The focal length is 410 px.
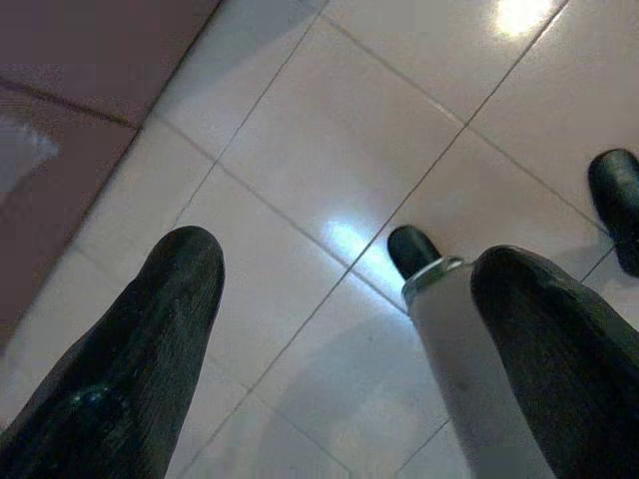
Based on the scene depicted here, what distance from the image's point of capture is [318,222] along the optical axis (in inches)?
26.50

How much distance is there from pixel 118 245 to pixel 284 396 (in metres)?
0.416

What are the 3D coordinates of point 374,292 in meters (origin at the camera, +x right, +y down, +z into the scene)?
(0.087, 0.088, 0.674)

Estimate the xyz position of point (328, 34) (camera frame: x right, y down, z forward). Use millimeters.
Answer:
(9, -322, 622)

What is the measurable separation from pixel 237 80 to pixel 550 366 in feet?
2.215

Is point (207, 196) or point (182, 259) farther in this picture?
point (207, 196)

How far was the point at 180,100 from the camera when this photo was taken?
677mm

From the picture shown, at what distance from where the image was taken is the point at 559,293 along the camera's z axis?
74 millimetres

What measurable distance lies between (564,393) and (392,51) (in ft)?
2.067

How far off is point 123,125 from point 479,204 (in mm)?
587

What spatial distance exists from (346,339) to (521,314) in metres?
0.633

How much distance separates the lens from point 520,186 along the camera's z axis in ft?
2.014

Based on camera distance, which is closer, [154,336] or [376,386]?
[154,336]

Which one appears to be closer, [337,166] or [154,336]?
[154,336]

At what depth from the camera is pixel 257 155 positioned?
671 mm

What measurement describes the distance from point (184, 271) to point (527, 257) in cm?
7.4

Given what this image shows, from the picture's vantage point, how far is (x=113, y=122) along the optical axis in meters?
0.621

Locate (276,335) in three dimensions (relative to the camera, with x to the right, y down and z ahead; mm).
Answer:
(-84, 171, 717)

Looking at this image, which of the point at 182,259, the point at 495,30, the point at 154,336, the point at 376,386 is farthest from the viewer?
the point at 376,386

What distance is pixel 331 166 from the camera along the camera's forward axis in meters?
0.653

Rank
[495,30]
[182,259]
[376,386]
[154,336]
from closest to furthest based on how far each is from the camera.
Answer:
1. [154,336]
2. [182,259]
3. [495,30]
4. [376,386]

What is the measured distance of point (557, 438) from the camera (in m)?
0.071

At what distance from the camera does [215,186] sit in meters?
0.693
